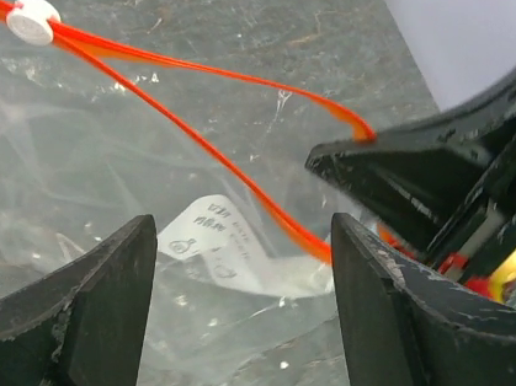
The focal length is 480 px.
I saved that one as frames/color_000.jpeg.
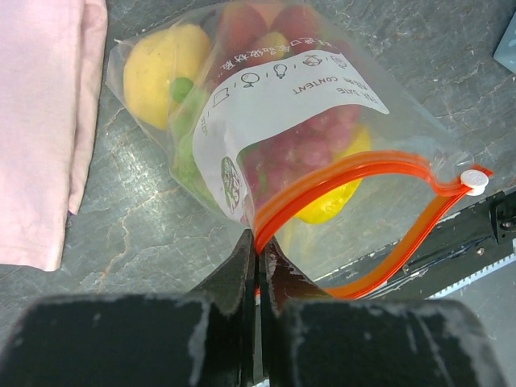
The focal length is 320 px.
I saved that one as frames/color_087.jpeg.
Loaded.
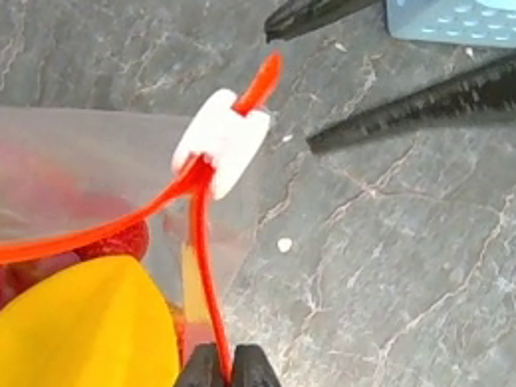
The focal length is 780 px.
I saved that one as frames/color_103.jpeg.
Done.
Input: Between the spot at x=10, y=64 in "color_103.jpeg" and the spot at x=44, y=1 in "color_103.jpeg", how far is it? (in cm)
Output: About 3.6 cm.
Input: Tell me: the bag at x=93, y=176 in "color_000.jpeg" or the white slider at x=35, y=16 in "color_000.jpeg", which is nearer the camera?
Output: The white slider.
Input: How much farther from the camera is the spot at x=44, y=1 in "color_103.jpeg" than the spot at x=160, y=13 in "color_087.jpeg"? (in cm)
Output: 8.4 cm.
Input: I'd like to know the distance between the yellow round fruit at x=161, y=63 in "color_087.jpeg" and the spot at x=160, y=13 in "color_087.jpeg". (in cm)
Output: About 10.1 cm.
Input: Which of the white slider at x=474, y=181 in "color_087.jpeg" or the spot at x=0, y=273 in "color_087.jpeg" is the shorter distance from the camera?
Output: The white slider at x=474, y=181 in "color_087.jpeg".
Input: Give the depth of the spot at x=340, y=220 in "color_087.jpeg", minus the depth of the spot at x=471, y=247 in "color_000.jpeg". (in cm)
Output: 17.8 cm.
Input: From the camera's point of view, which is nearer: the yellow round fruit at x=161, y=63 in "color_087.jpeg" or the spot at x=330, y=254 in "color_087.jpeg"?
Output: The yellow round fruit at x=161, y=63 in "color_087.jpeg".
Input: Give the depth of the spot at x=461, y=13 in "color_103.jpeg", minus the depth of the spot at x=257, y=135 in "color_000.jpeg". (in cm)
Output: -17.6 cm.
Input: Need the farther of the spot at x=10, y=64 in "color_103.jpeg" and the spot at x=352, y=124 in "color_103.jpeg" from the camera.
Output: The spot at x=10, y=64 in "color_103.jpeg".
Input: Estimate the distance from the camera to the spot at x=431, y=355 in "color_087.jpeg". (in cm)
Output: About 3.0 cm.
